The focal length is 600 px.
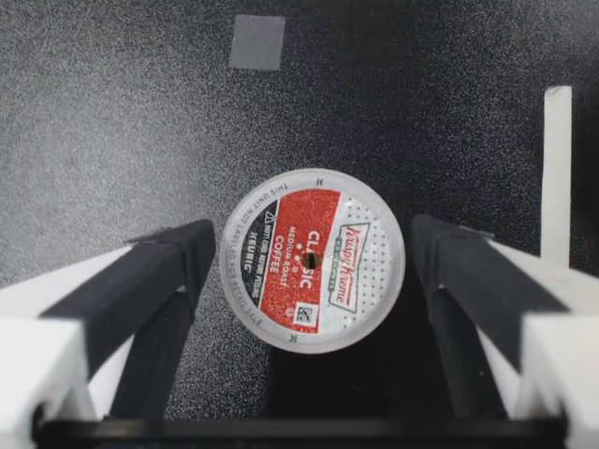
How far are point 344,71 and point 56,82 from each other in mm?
104

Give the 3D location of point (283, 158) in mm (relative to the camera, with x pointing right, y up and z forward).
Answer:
(-5, 25, 202)

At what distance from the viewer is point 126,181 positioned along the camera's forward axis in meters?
0.205

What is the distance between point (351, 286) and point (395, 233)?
19 mm

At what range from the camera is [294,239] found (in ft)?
0.554

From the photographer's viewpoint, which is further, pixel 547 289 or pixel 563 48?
pixel 563 48

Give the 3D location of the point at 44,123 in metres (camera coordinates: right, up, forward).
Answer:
(-0.090, 0.039, 0.212)

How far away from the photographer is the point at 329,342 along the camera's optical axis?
0.534 feet

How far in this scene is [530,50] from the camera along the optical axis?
203 mm

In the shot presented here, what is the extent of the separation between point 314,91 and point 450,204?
0.060 m

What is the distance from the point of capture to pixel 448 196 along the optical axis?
0.196 m

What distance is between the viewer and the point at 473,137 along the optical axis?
199mm

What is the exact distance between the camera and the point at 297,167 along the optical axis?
200mm

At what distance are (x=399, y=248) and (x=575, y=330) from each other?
98 millimetres

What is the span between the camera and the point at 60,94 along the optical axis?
21.4cm

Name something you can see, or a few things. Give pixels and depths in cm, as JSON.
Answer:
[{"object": "capsule", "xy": [311, 261], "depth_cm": 16.7}]

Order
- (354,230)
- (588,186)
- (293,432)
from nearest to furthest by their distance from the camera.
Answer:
(293,432)
(354,230)
(588,186)

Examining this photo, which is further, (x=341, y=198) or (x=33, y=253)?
(x=33, y=253)
